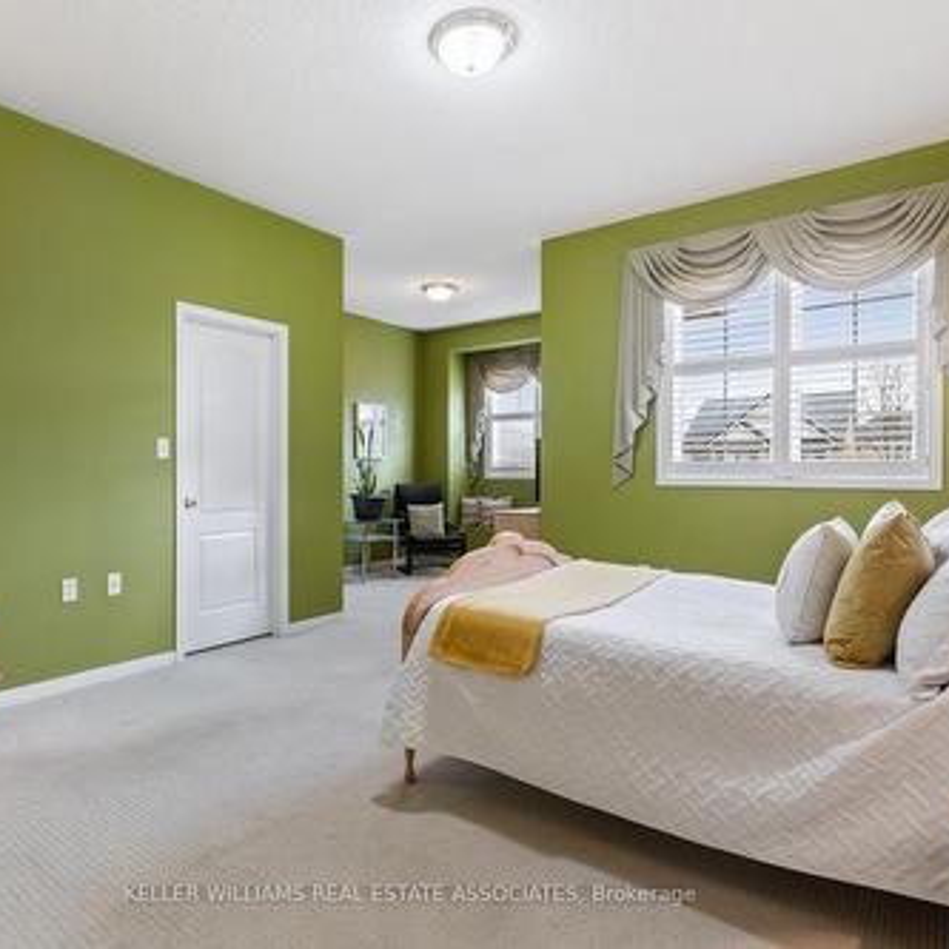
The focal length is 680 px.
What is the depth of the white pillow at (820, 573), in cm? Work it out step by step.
Edge pixels: (835, 517), (791, 644)
Actual size ≈ 39.6 cm
Size in pixels = √((835 − 791)² + (644 − 517)²) = 134 px
Distance from the camera = focal length × actual size ÷ size in pixels = 680 × 39.6 ÷ 134 = 201.0 cm
